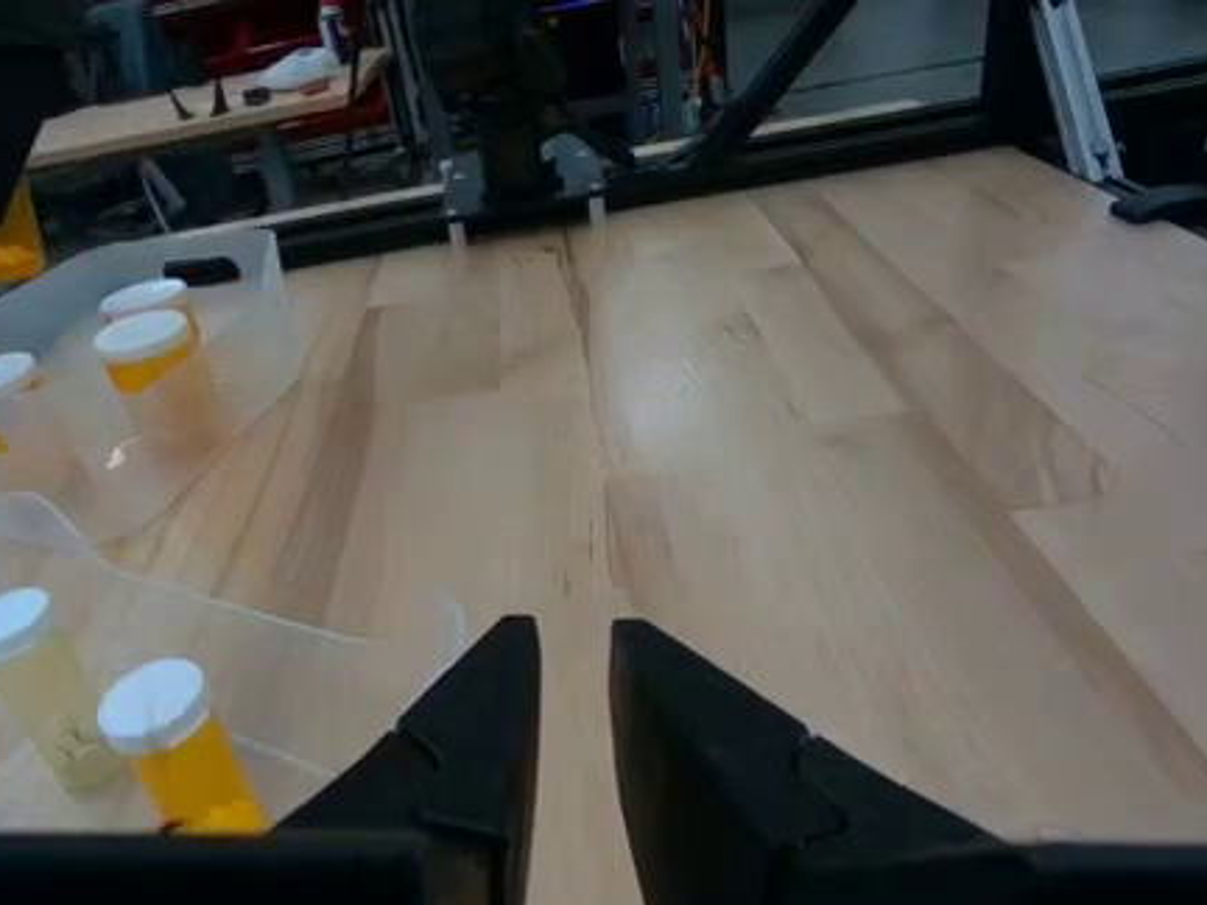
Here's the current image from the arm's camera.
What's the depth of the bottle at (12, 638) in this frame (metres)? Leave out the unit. 0.257
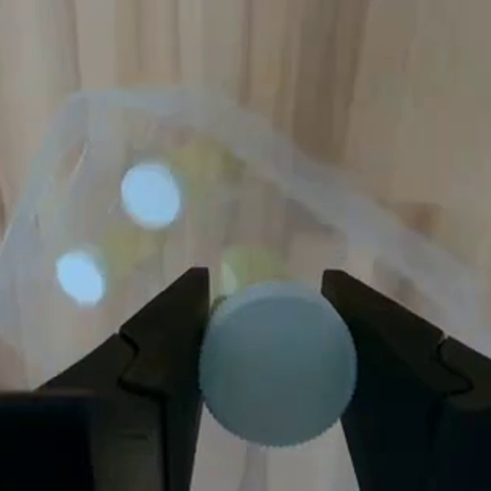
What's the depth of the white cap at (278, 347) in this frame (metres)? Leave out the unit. 0.082
